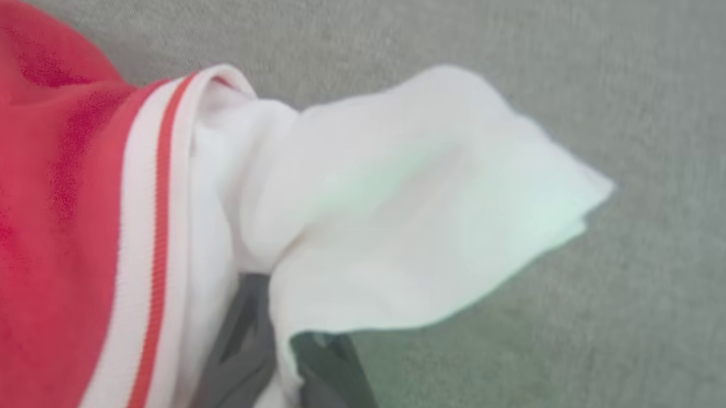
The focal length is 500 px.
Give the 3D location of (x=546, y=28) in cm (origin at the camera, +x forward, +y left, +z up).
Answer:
(20.0, -6.7, 6.5)

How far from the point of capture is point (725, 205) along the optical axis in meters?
0.19

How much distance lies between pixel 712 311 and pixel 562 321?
4.9cm

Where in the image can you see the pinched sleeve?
(414, 188)

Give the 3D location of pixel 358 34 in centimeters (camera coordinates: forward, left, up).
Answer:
(18.4, 0.2, 6.2)

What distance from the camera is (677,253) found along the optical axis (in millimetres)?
178

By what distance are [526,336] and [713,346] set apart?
5.8 centimetres

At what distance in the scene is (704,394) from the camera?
0.542 feet

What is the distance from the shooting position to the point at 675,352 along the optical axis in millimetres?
167

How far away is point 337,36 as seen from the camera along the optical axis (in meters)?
0.18

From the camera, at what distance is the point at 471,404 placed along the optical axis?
152 mm

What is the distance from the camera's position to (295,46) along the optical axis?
0.585ft

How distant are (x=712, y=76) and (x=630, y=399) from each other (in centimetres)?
12.4

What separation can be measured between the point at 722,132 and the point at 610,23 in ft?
0.18

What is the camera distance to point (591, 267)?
0.17m

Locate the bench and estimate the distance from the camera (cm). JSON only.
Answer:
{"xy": [638, 36], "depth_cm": 20.7}
